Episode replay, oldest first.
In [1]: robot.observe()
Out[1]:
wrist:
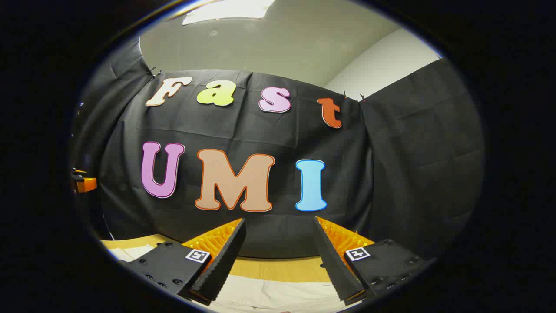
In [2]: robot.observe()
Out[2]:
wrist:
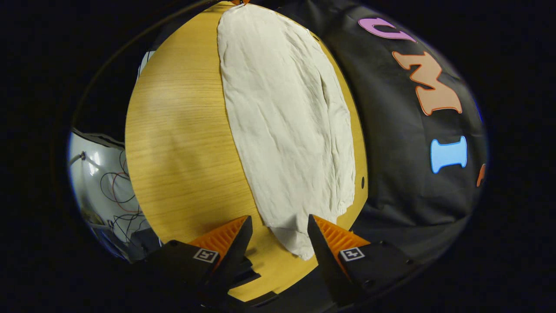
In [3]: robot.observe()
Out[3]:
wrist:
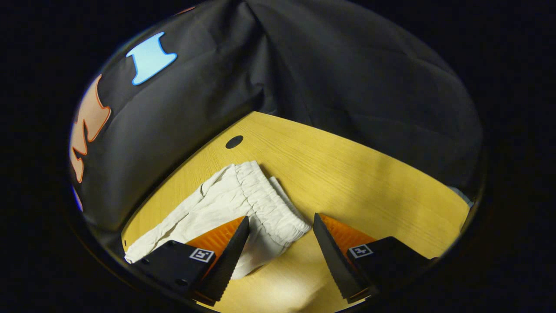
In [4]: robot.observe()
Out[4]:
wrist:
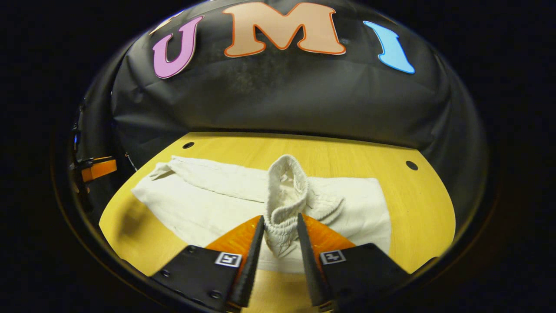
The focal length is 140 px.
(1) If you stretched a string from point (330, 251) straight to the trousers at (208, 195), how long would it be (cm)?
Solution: Approximately 28.2 cm.
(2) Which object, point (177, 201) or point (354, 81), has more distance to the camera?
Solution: Point (354, 81).
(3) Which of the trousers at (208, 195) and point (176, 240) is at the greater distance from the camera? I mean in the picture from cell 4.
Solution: The trousers at (208, 195).
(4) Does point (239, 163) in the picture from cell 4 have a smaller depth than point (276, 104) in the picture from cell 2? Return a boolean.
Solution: False
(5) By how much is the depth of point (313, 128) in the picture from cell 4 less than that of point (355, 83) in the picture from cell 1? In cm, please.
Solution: 80.7 cm.
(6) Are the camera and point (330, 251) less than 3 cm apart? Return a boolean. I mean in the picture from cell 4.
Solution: False
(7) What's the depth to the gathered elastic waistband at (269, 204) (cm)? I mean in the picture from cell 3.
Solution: Approximately 14.3 cm.
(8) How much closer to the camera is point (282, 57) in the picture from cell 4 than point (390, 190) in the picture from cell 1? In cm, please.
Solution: 37.3 cm.
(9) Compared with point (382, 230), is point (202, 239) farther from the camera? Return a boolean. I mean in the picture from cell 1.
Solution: False
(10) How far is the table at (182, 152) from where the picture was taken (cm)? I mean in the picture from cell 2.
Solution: Approximately 10.1 cm.
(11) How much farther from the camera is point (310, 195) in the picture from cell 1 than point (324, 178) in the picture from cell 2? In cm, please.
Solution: 46.6 cm.
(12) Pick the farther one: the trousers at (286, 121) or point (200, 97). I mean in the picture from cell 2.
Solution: The trousers at (286, 121).
